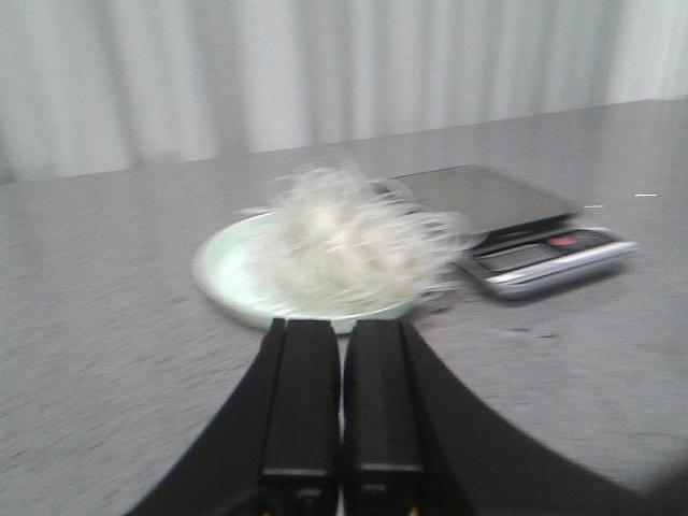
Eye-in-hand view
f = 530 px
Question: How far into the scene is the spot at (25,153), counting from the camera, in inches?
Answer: 25.5 inches

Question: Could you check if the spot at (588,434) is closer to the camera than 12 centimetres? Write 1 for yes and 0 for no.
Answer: 0

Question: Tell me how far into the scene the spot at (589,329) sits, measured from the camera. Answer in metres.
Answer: 0.357 metres

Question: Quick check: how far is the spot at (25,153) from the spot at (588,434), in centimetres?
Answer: 66.6 centimetres

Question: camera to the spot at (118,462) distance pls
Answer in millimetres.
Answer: 258 millimetres

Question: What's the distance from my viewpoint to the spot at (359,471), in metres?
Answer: 0.075 metres

